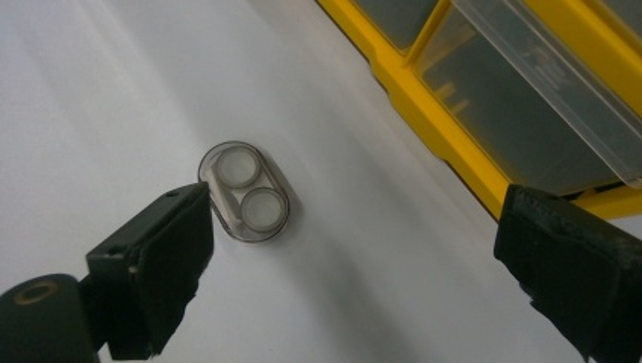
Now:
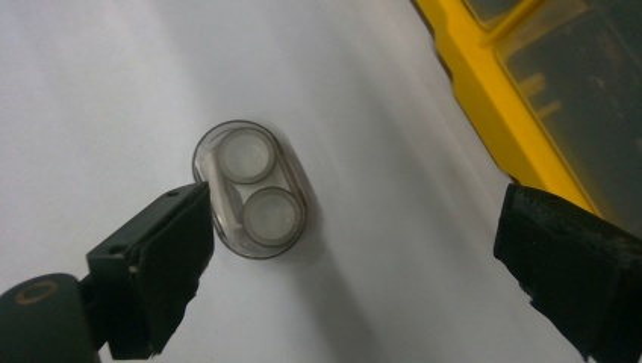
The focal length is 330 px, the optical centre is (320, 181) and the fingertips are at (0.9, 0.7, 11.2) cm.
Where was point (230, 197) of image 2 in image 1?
[229, 200]
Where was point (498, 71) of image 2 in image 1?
[418, 84]
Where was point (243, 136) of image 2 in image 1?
[234, 153]
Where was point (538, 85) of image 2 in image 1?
[449, 90]
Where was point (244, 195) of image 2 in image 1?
[239, 197]
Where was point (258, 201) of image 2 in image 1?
[250, 200]
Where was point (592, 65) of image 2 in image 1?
[489, 70]
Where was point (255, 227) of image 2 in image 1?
[250, 218]
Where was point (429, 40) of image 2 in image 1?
[368, 68]
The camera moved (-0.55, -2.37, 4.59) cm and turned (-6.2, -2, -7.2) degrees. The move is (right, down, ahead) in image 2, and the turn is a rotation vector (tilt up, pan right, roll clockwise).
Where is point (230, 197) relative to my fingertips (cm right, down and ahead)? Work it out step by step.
Match in image 1: (229, 200)
Lens distortion: small
Without the rotation = (229, 200) rotated by (6.2, 2, 7.2) degrees = (242, 154)
Shift in y = 154 - 197 = -43 px
Pixels from centre = 154 - 181 = -27 px
Depth = (focal length × move down - pixels from centre × move ahead) / shift = (330 × (-2.37) - (-27) × 4.59) / (-43) = (-782.1 - (-123.93)) / (-43) = -658.17 / (-43) = 15.3 cm
Right of the camera = (x - centre x) × depth / focal length = (230 - 320) × 15.3 / 330 = -4.2 cm
Down from the camera = (y - centre y) × depth / focal length = (197 - 181) × 15.3 / 330 = 0.7 cm
From the fingertips = (right, down, depth) - fingertips = (-4.2, 0.7, 15.3) - (0.9, 0.7, 11.2) = (-5.1, 0.0, 4.1) cm
Would closing now pinch that exact spot? no
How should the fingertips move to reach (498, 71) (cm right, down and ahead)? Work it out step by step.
Match in image 1: (418, 84)
Lens distortion: small
Without the rotation = (418, 84) rotated by (6.2, 2, 7.2) degrees = (449, 57)
Shift in x = 449 - 498 = -49 px
Pixels from centre = 449 - 320 = 129 px
Depth = (focal length × move right - pixels from centre × move ahead) / shift = (330 × (-0.55) - 129 × 4.59) / (-49) = (-181.5 - 592.11) / (-49) = -773.61 / (-49) = 15.8 cm
Right of the camera = (x - centre x) × depth / focal length = (498 - 320) × 15.8 / 330 = 8.5 cm
Down from the camera = (y - centre y) × depth / focal length = (71 - 181) × 15.8 / 330 = -5.3 cm
From the fingertips = (right, down, depth) - fingertips = (8.5, -5.3, 15.8) - (0.9, 0.7, 11.2) = (7.6, -6.0, 4.6) cm
Would closing now pinch that exact spot? no
